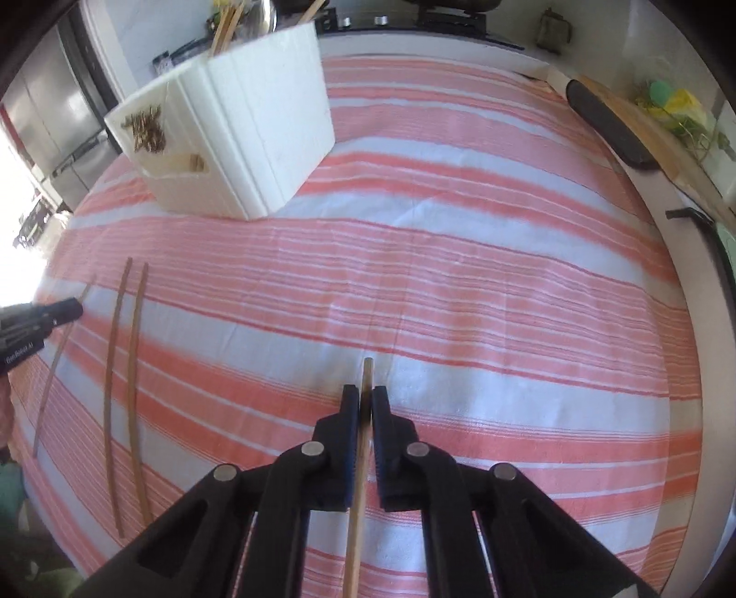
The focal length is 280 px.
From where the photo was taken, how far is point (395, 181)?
0.191 metres

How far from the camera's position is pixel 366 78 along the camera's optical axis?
1.008ft

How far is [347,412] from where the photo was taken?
101mm

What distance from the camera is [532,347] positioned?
133 mm

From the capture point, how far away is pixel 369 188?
0.190m

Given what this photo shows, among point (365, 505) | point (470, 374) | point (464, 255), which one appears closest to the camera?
point (365, 505)

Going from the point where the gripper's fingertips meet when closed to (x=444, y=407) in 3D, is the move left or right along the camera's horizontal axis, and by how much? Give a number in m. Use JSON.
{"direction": "right", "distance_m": 0.038}

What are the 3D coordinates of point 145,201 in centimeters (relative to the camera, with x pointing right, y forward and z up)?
(-24.8, 23.1, 13.3)

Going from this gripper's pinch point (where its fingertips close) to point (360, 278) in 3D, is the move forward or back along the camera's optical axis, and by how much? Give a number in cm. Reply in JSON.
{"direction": "forward", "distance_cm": 3.1}

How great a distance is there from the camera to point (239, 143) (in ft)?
0.431

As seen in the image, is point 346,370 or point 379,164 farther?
point 379,164

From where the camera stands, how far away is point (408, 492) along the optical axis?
6.8cm

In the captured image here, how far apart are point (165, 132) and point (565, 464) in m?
0.303

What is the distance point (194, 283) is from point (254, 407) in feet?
0.331

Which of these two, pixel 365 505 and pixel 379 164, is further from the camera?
pixel 379 164

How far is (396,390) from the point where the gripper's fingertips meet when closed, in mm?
16

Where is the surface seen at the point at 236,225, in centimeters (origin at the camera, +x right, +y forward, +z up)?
(-9.6, 19.0, 7.0)

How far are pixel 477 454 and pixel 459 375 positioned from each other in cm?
4.1

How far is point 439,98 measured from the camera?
0.848 ft

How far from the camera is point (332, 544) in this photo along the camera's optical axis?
103mm

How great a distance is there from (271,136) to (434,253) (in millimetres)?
129

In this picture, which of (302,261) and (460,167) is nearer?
(302,261)

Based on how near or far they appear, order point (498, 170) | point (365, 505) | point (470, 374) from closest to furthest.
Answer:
point (365, 505) → point (470, 374) → point (498, 170)

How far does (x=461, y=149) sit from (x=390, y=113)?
0.096 meters

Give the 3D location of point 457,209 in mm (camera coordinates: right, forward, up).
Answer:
(65, 176, 74)

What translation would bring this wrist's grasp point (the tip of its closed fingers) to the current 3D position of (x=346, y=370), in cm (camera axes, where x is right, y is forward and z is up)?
(-1.0, 1.0, 1.0)

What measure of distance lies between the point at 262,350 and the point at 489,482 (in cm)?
12.7
